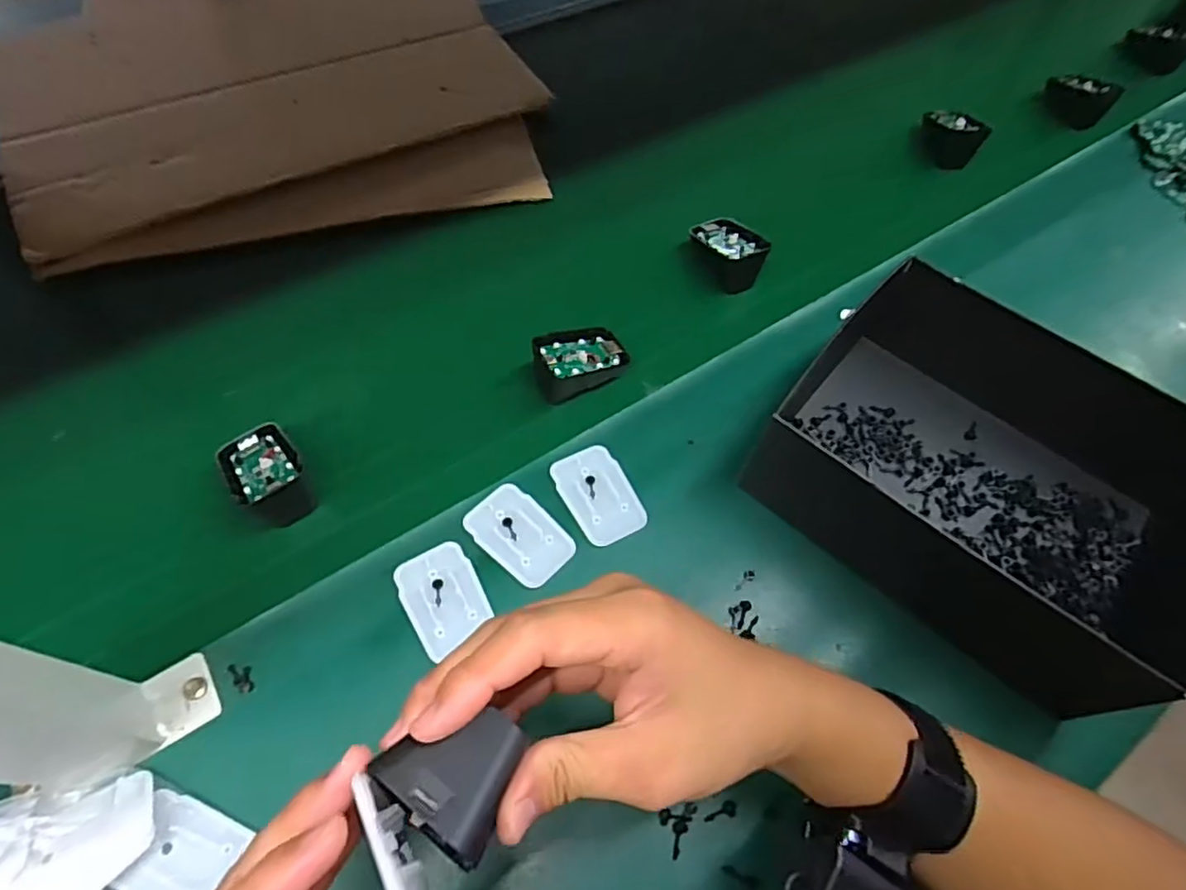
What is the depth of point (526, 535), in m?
0.398
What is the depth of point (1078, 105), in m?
0.693
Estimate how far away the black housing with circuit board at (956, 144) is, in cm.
65.3
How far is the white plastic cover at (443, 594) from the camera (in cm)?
37.8
